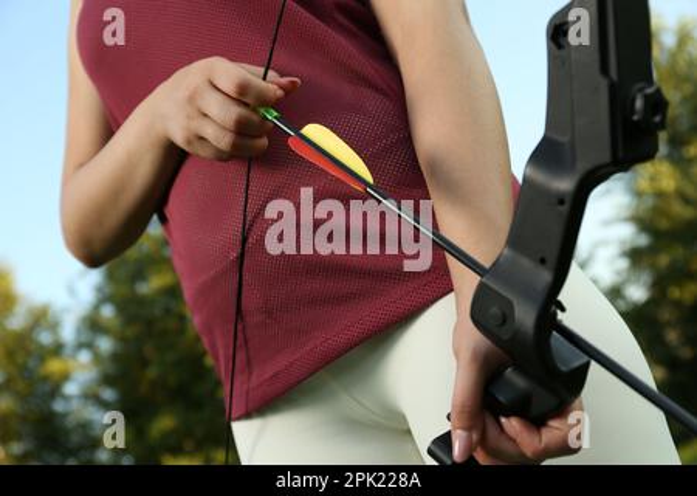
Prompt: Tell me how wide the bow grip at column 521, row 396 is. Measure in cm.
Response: 4.7cm.

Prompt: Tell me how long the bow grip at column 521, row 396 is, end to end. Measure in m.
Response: 0.132m.

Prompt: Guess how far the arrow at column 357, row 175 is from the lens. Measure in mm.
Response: 1128mm.

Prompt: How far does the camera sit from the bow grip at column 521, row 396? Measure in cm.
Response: 107.3cm.

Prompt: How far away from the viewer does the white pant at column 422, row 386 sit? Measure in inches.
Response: 48.2in.

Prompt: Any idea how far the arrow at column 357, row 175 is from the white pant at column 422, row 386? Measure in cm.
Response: 20.1cm.

